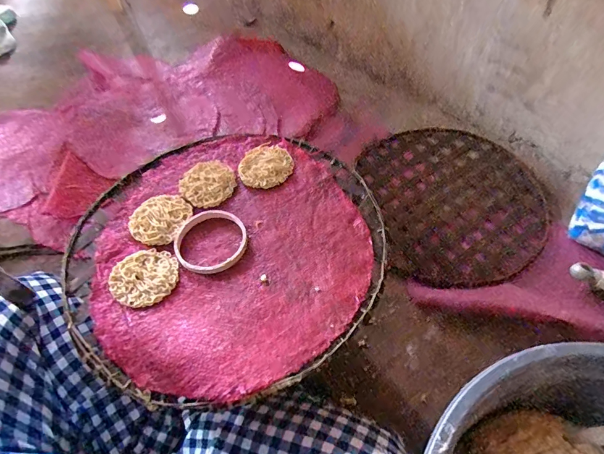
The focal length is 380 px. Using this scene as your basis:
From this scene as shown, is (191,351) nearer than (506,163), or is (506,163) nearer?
(191,351)

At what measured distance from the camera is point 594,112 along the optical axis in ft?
2.195

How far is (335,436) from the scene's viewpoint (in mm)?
378

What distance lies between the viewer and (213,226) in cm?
48.6

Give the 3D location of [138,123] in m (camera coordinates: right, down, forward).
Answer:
(-0.387, -0.245, 0.890)

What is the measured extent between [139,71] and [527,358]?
3.443ft

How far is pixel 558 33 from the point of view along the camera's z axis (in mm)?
638

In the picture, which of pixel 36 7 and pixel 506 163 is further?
pixel 36 7

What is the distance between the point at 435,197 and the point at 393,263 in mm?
204

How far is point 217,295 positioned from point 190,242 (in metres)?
0.085

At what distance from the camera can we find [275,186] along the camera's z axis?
523 millimetres

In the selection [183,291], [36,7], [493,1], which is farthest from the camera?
[36,7]

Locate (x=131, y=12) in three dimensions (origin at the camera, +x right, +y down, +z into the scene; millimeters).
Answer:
(-567, -711, 1246)

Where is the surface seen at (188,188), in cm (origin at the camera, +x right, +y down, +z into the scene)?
(-15.5, -5.2, 51.3)

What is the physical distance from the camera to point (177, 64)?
1.010m

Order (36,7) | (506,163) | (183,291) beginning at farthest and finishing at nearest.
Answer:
1. (36,7)
2. (506,163)
3. (183,291)

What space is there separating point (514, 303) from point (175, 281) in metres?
0.514

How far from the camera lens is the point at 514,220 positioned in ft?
2.327

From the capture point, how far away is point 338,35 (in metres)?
1.067

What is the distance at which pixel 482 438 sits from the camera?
46.8 centimetres

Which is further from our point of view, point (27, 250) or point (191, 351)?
point (27, 250)

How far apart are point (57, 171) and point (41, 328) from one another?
1.606 feet

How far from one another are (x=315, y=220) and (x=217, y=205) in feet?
0.448
